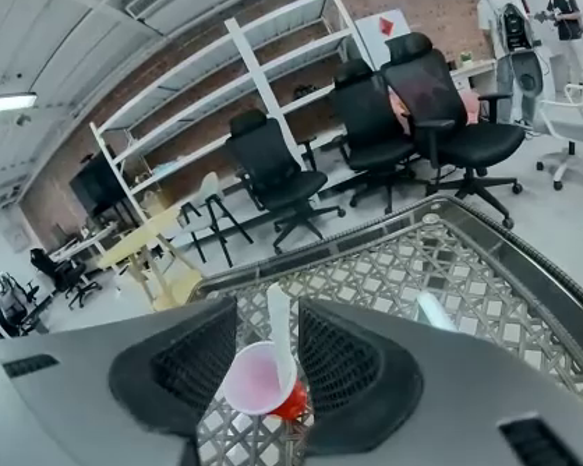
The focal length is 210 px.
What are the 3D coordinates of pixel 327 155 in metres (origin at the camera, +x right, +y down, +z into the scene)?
(0.455, -0.943, 2.486)

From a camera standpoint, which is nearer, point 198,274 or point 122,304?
point 198,274

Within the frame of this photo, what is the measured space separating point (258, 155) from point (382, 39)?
63.83 inches

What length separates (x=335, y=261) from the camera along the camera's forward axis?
0.418 m

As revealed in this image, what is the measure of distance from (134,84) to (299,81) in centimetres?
222.3

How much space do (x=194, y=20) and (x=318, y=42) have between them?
155.6 centimetres

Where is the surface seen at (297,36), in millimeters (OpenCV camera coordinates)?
(137, -2216, 1802)

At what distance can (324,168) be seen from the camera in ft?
8.027

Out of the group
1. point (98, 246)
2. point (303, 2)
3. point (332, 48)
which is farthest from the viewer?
point (98, 246)

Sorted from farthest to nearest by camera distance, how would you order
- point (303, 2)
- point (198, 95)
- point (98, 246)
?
point (98, 246) > point (198, 95) > point (303, 2)

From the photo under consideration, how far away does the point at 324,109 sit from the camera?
7.373 ft

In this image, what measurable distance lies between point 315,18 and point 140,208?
3.099 meters

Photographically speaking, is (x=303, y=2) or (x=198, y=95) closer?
(x=303, y=2)

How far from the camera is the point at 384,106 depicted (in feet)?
4.937

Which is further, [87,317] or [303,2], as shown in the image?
[87,317]

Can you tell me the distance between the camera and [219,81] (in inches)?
79.41

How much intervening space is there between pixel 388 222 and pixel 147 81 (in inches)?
125.39

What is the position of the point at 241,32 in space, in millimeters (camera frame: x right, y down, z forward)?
(-393, -1734, 1309)

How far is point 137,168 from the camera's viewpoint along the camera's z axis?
2448mm

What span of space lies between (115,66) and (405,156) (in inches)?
145.79

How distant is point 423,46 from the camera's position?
938 millimetres

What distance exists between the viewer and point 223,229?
236.8 centimetres

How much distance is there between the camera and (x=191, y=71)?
65.08 inches
